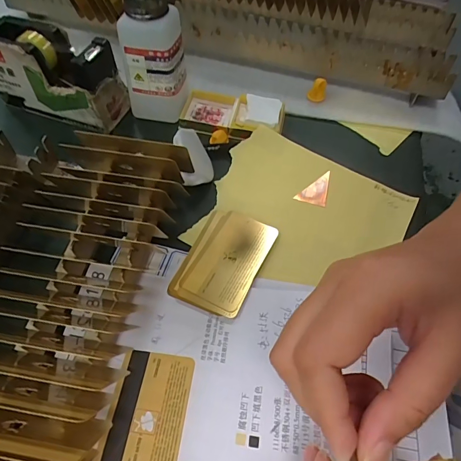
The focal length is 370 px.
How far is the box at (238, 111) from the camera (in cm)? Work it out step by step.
Edges: (181, 111), (283, 118)
Actual span: about 11.0 cm
Apparent span = sqrt((283 - 181)^2 + (118 - 111)^2) = 102 px
Distance from the camera = focal length * actual span / apparent span = 370 * 11.0 / 102 = 39.9 cm
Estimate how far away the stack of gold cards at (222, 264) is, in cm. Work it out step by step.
Edges: (246, 215), (199, 307)
Actual span: about 8.5 cm
Apparent span = sqrt((246 - 199)^2 + (307 - 215)^2) = 103 px
Distance from the camera = focal length * actual span / apparent span = 370 * 8.5 / 103 = 30.5 cm
